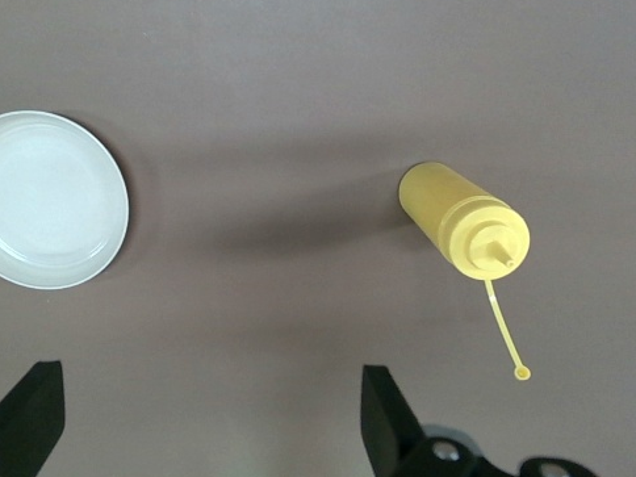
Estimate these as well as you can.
Question: Say the depth of the yellow squeeze bottle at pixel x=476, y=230. Reply in plain English.
Answer: It's about 15.0 inches away.

Question: Aligning with the yellow squeeze bottle. Lateral correction? Vertical correction? Reply in plain English.
Answer: 7.2 inches to the right and 0.2 inches up.

